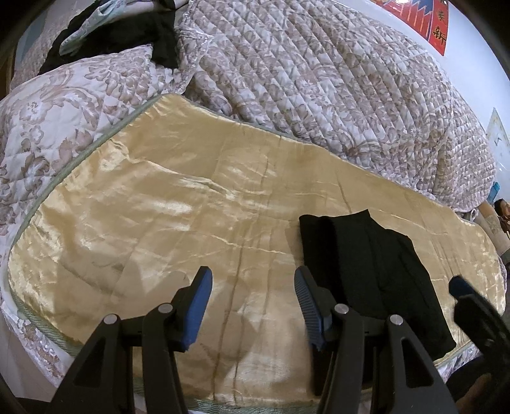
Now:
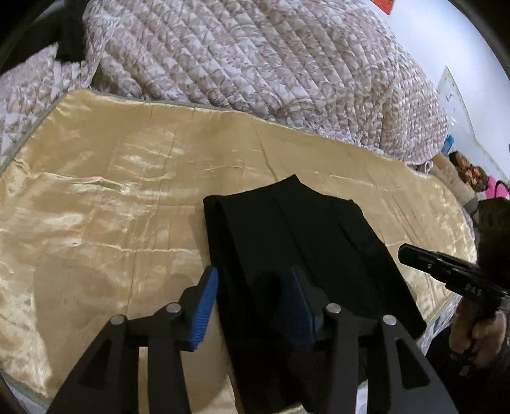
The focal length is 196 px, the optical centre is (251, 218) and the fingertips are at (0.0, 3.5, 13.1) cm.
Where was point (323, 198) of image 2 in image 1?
[388, 231]
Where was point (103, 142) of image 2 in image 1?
[203, 148]
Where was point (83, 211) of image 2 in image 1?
[191, 204]
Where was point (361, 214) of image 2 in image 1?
[414, 250]
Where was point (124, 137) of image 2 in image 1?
[226, 150]
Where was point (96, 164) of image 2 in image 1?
[200, 166]
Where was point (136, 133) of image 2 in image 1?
[236, 149]
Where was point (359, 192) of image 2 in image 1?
[412, 232]
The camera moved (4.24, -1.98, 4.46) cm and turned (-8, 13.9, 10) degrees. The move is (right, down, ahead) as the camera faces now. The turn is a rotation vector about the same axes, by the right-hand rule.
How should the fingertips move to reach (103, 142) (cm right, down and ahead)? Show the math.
In image 1: (203, 148)
Lens distortion: too large to triangulate
Estimated depth ≈ 18.9 cm
Right of the camera ≈ -19.6 cm
Down from the camera ≈ -10.0 cm
From the fingertips = (right, down, depth) − fingertips = (-19.6, -10.0, 18.9) − (0.0, 3.5, 13.1) = (-19.6, -13.5, 5.8) cm
Is that point where the fingertips would close? no
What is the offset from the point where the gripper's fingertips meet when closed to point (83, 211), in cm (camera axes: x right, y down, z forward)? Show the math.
In image 1: (191, 204)
Lens distortion: too large to triangulate
Estimated depth ≈ 13.2 cm
Right of the camera ≈ -15.7 cm
Down from the camera ≈ -0.6 cm
From the fingertips = (right, down, depth) − fingertips = (-15.7, -0.6, 13.2) − (0.0, 3.5, 13.1) = (-15.7, -4.1, 0.1) cm
Is that point where the fingertips would close? no
